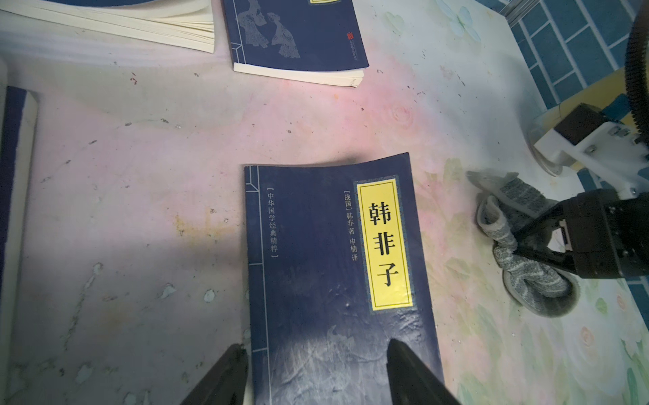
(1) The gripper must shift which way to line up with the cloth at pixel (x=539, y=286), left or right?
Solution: right
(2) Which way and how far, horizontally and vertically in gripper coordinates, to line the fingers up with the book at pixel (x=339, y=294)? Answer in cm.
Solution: right 1.5, down 3.1
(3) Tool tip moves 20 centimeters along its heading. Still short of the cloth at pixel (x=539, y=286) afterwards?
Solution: no
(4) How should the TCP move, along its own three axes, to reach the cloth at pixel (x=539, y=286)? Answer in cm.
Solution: right 24.5, down 8.9, forward 12.8
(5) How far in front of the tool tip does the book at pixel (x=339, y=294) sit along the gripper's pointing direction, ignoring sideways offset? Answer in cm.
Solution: 5.7
